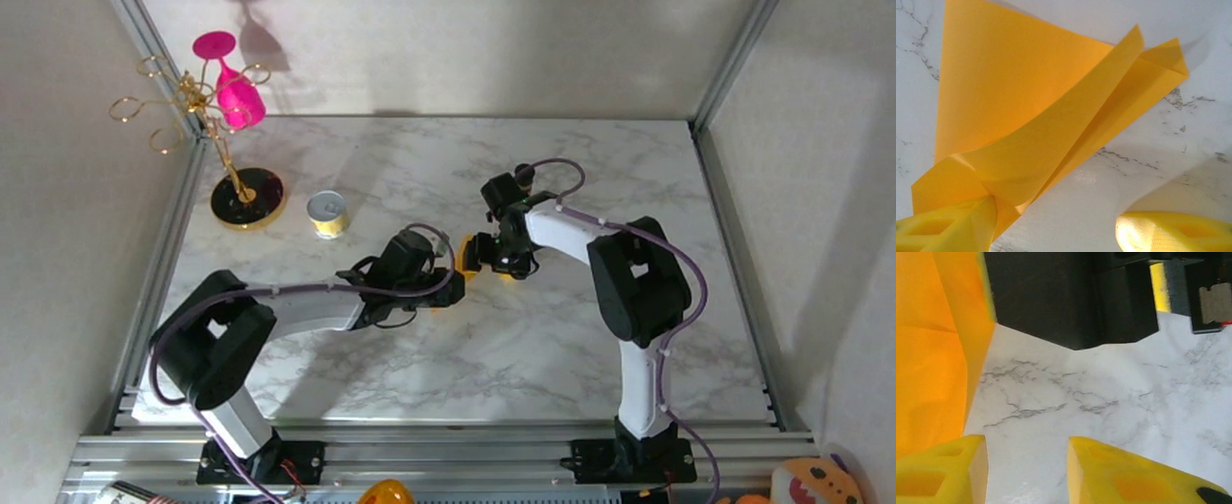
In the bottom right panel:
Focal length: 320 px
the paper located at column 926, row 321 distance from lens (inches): 5
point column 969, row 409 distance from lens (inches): 6
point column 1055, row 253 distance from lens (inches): 3
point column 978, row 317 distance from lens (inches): 6
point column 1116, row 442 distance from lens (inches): 8
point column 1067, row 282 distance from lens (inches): 3
